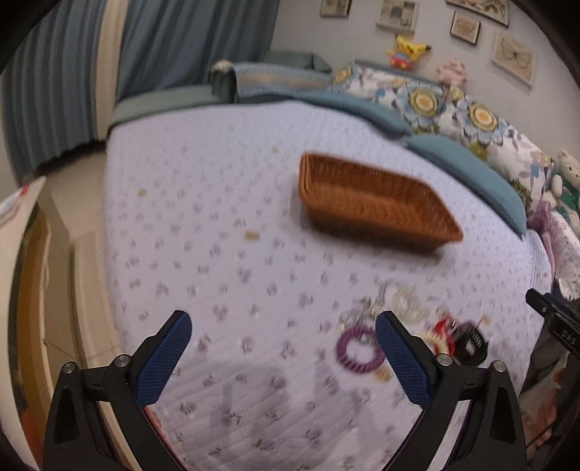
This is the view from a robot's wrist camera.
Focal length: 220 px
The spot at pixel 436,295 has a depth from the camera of 27 cm.
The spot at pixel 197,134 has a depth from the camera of 55 cm.
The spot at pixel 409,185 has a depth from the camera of 41 cm.
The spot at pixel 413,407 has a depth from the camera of 15 cm.
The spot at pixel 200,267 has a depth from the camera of 24 cm.
